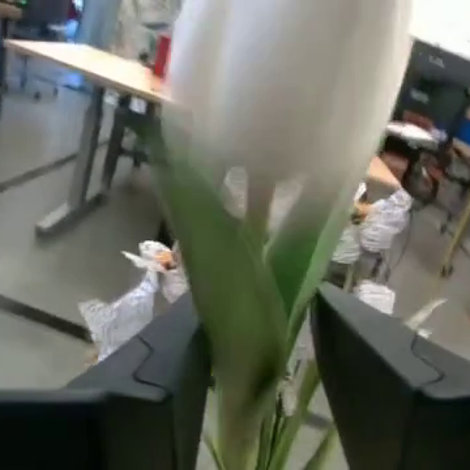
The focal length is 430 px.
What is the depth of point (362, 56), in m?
0.07
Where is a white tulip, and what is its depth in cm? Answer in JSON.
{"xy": [283, 73], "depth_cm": 7.3}
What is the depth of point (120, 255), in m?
2.18
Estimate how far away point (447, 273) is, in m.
3.42
